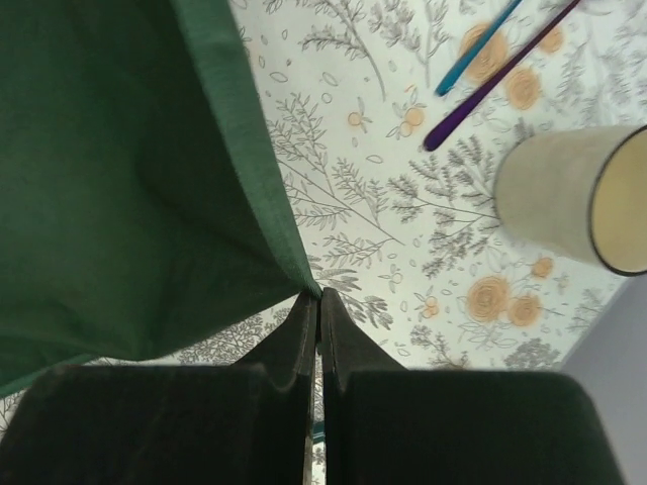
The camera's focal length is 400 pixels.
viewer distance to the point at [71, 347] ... 9.4 inches
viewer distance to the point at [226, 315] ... 10.2 inches
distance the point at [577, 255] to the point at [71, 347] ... 12.4 inches
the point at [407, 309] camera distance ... 11.9 inches
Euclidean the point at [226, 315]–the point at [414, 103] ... 7.4 inches
